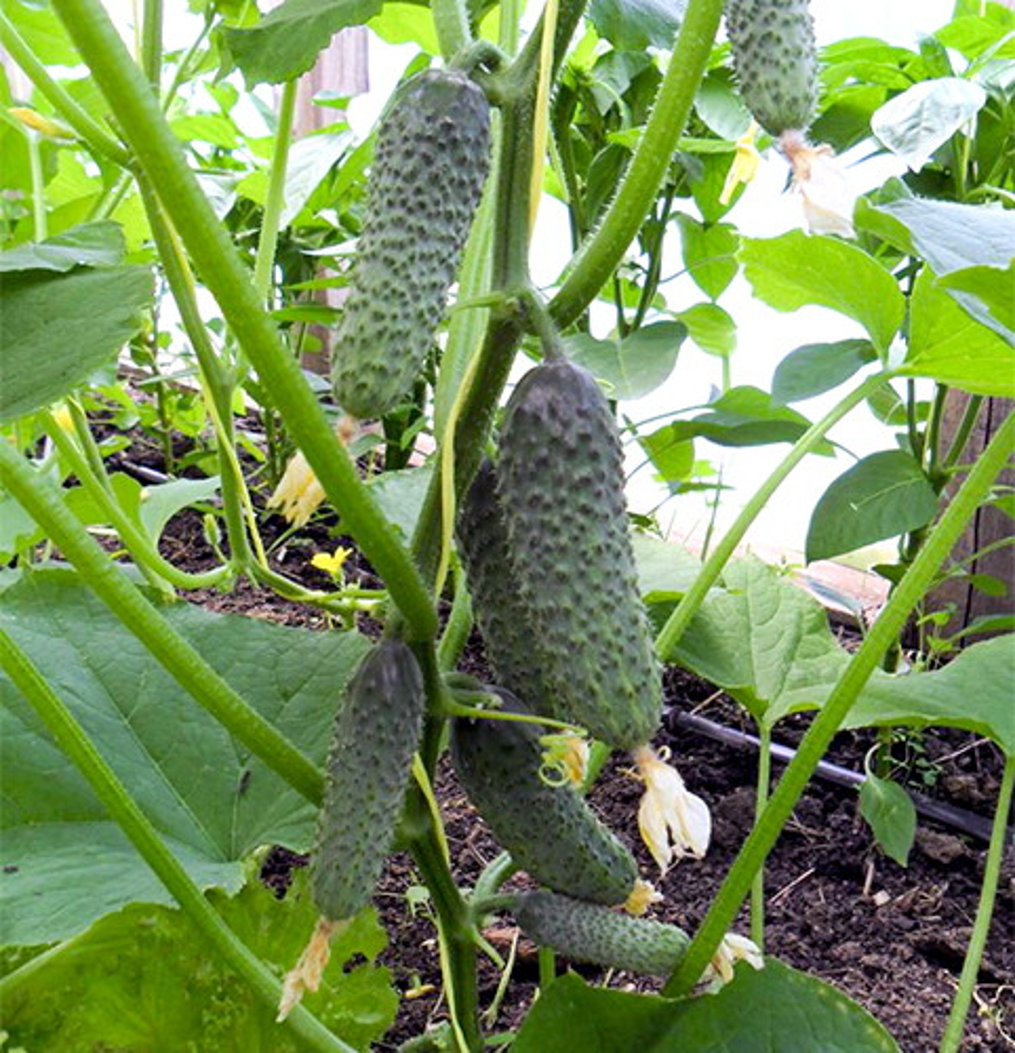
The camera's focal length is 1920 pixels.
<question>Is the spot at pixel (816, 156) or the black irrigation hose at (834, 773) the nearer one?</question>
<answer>the spot at pixel (816, 156)</answer>
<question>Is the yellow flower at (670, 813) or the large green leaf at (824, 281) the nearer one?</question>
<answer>the yellow flower</answer>
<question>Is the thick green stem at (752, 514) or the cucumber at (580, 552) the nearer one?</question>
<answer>the cucumber</answer>
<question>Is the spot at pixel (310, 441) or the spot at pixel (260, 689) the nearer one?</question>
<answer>the spot at pixel (310, 441)</answer>
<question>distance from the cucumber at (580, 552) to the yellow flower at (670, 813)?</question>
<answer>75 mm</answer>
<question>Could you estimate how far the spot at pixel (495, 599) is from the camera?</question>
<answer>555 mm</answer>
